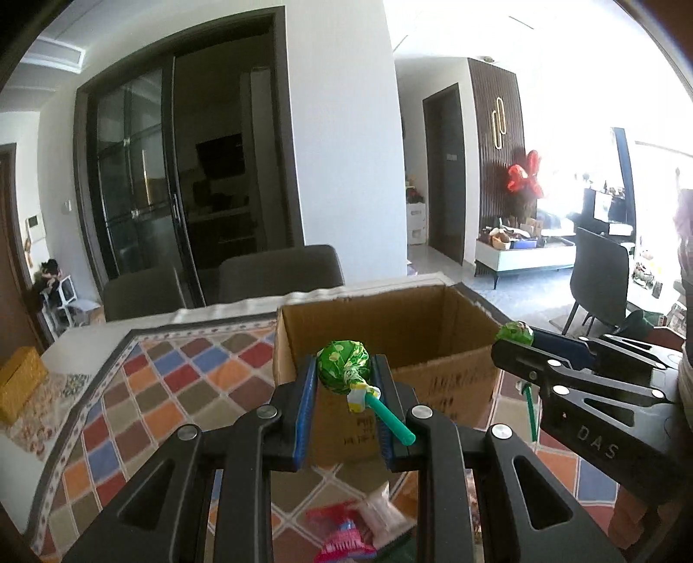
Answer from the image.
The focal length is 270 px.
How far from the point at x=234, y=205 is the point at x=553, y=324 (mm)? 3522 millimetres.
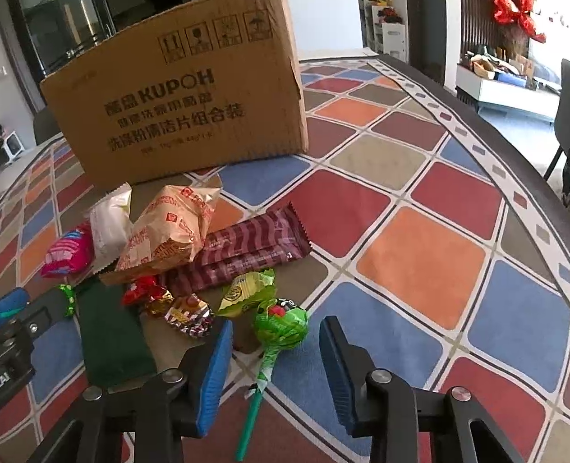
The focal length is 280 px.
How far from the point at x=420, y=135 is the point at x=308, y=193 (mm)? 143 millimetres.
